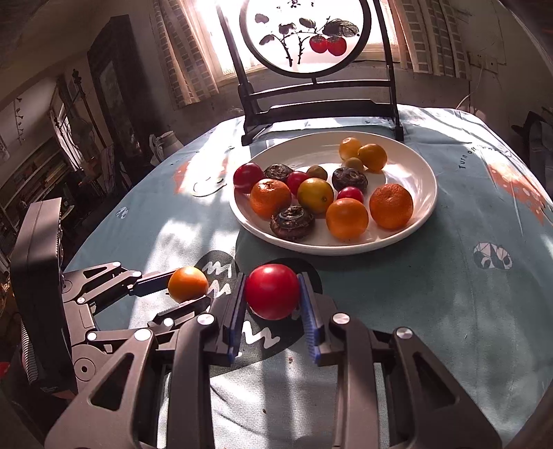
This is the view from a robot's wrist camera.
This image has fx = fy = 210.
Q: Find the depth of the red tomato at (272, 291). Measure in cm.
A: 10.2
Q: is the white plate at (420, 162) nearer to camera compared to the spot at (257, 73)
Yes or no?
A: Yes.
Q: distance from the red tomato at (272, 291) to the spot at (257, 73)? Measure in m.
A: 1.186
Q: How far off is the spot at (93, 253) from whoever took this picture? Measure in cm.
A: 31.1
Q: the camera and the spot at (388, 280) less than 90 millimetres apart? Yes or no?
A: No.
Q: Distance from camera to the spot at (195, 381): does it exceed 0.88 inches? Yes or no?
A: Yes.
